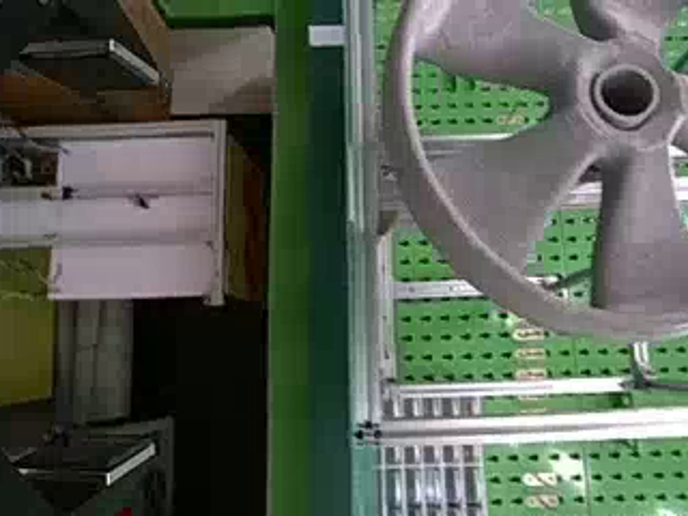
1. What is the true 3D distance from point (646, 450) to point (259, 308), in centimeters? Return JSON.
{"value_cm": 105.0}
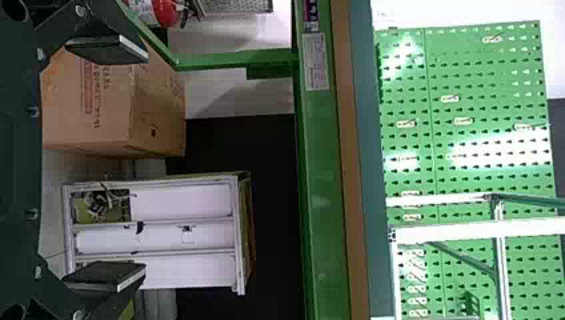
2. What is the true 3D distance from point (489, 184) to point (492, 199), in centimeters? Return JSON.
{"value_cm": 55.7}
